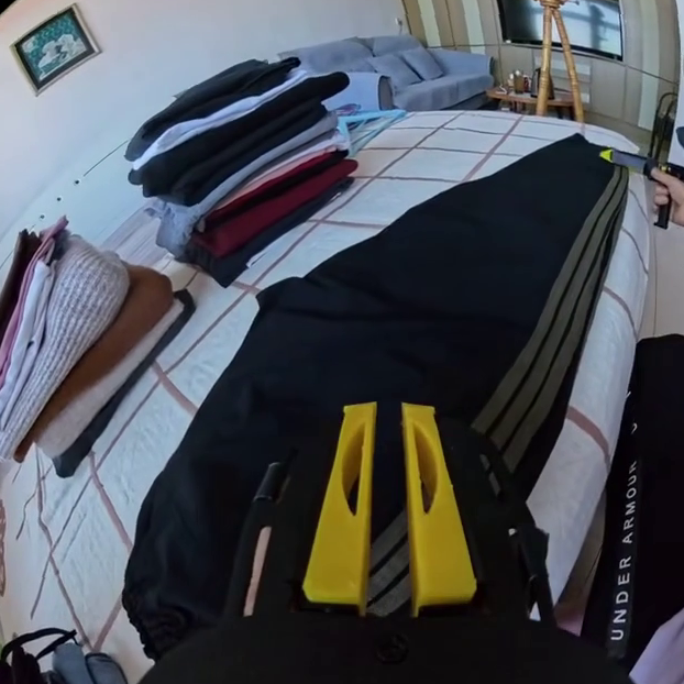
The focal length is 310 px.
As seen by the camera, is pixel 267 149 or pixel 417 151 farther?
pixel 417 151

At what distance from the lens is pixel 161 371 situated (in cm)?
53.5

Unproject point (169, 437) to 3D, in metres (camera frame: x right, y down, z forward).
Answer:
(-0.271, 0.133, 0.424)

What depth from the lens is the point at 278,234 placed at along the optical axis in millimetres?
681

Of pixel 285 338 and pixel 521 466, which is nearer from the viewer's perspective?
pixel 521 466

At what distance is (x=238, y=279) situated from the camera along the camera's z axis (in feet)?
2.076

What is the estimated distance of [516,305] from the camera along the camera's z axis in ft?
1.128

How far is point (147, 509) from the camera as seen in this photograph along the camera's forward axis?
0.306 meters

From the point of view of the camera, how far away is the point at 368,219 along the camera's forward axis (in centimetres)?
61.6

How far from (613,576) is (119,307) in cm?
85.9

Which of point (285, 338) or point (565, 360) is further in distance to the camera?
point (285, 338)

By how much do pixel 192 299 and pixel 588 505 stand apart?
765 millimetres

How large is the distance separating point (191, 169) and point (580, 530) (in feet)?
2.561

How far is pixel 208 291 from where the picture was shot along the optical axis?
65.0cm

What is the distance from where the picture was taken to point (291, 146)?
57.0 centimetres

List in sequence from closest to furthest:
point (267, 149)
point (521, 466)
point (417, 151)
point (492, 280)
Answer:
1. point (521, 466)
2. point (492, 280)
3. point (267, 149)
4. point (417, 151)

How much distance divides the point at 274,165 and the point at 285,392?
0.485 metres

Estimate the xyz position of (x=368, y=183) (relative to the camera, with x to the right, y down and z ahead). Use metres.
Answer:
(0.058, -0.409, 0.747)

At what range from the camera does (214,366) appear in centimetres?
48.3

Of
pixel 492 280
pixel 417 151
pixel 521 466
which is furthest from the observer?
pixel 417 151

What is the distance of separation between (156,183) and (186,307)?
0.829 feet

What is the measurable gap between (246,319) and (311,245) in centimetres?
20.2

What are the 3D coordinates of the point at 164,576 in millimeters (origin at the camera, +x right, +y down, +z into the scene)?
(-187, 216, 217)
